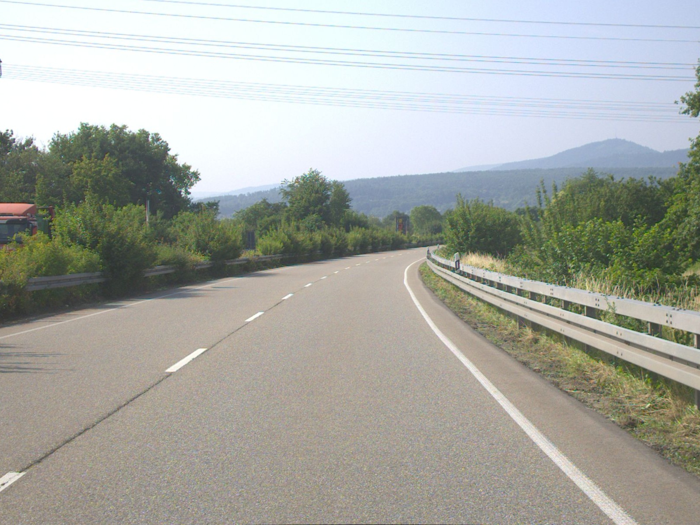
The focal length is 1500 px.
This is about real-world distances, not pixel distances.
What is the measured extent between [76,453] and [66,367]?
27.1 feet

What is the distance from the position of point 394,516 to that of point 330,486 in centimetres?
110

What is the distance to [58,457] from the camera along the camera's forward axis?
1094 centimetres

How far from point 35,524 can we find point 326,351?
530 inches

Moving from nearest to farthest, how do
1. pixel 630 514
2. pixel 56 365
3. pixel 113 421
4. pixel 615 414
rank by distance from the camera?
pixel 630 514, pixel 113 421, pixel 615 414, pixel 56 365

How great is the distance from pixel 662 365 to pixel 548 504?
173 inches

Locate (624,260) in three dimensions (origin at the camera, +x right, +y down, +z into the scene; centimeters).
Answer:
(765, -5, 4181)

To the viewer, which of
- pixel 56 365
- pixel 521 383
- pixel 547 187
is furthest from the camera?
pixel 547 187

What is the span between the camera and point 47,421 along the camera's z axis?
43.5 ft

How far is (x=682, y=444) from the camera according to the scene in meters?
12.1

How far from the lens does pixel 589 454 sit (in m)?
11.2

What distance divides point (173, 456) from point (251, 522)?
2774 millimetres

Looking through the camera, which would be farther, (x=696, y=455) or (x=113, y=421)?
(x=113, y=421)

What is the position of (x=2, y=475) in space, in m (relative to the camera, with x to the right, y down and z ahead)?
(-2.32, 1.42, 10.04)

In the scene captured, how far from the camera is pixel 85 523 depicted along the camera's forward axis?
846 cm

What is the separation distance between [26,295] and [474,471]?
926 inches

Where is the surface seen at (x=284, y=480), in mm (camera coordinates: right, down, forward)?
(-428, 1422, 9846)

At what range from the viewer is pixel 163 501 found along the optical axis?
905 centimetres

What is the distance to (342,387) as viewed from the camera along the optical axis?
651 inches

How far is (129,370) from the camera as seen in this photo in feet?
60.6

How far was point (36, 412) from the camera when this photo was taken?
13.9 metres

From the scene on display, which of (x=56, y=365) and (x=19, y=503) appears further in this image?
(x=56, y=365)
